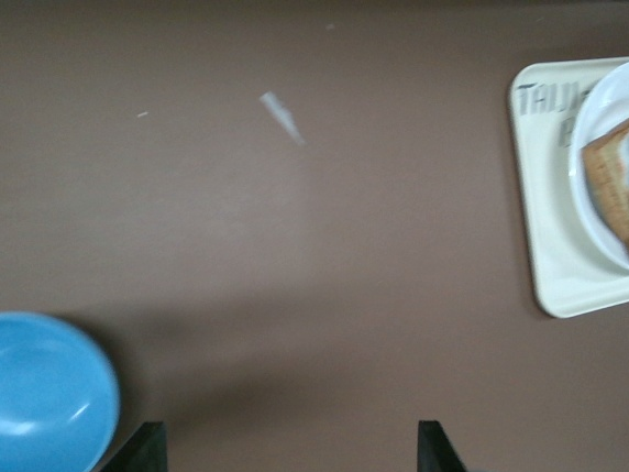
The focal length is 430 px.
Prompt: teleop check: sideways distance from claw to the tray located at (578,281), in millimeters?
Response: Roughly 290 millimeters to the right.

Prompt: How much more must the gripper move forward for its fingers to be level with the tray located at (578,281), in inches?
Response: Estimated 11.7 inches.

